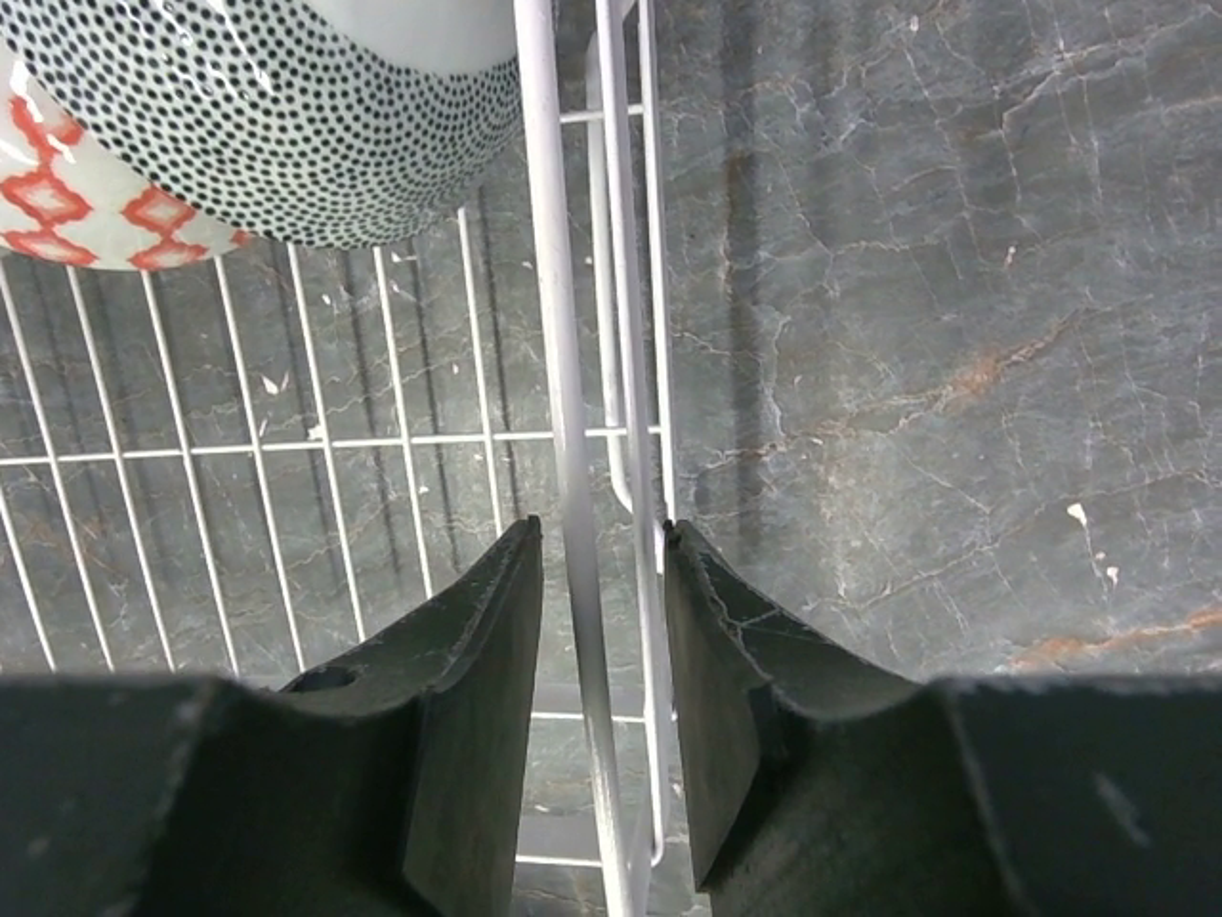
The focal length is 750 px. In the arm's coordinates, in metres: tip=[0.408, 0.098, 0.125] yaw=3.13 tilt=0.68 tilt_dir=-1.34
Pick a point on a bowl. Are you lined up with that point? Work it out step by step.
Bowl: at (316, 123)
Where the gripper would land, going straight down: (601, 545)
Offset right in the image: about -0.048 m
Offset up in the image: about 0.078 m
Image right, in the arm's axes = (cos(yaw), sin(yaw)) = (cos(3.13), sin(3.13)) = (-1.000, 0.012)
Image up, in the arm's axes = (-sin(yaw), cos(yaw)) = (-0.012, -1.000)
Move = offset right * image right + offset up * image up = -0.048 * (-1.000, 0.012) + 0.078 * (-0.012, -1.000) = (0.047, -0.079) m
Goal = tip + move = (0.408, 0.098) + (0.047, -0.079) = (0.455, 0.019) m
Length of the move = sqrt(0.047^2 + (-0.079)^2) = 0.092 m
Lined up (within 0.02 m)? 0.092 >= 0.02, so no
